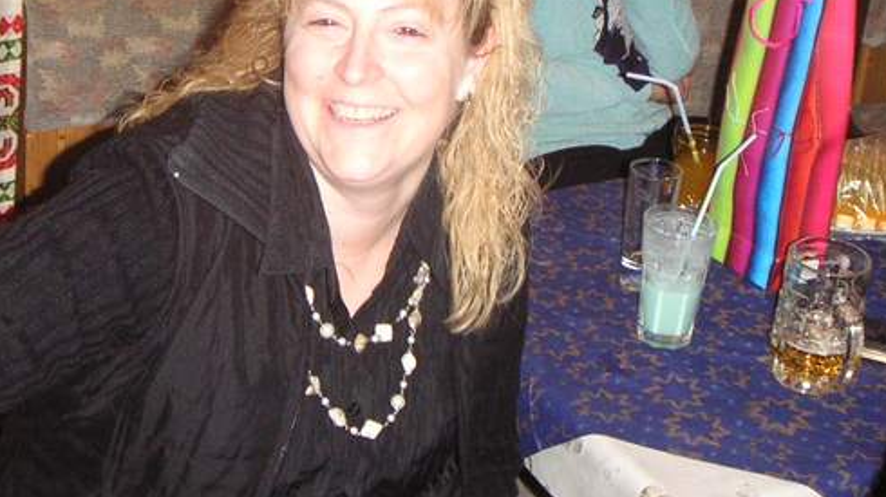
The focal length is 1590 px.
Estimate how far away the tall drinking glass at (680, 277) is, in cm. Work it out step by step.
Opposite edges: (681, 206), (667, 349)
Physical span ≈ 15.0 cm
Apparent span = sqrt((681 - 667)^2 + (349 - 206)^2) = 144 px
Depth = focal length * physical span / apparent span = 1590 * 15.0 / 144 = 165.6 cm
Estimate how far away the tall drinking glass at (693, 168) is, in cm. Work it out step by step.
Opposite edges: (697, 118), (694, 208)
Physical span ≈ 11.0 cm
Apparent span = sqrt((697 - 694)^2 + (208 - 118)^2) = 90 px
Depth = focal length * physical span / apparent span = 1590 * 11.0 / 90 = 194.3 cm
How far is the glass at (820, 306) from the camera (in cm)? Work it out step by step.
Opposite edges: (829, 238), (810, 395)
Physical span ≈ 16.1 cm
Apparent span = sqrt((829 - 810)^2 + (395 - 238)^2) = 158 px
Depth = focal length * physical span / apparent span = 1590 * 16.1 / 158 = 162.0 cm
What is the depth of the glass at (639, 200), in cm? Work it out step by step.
Opposite edges: (648, 158), (637, 290)
Physical span ≈ 15.4 cm
Apparent span = sqrt((648 - 637)^2 + (290 - 158)^2) = 132 px
Depth = focal length * physical span / apparent span = 1590 * 15.4 / 132 = 185.5 cm
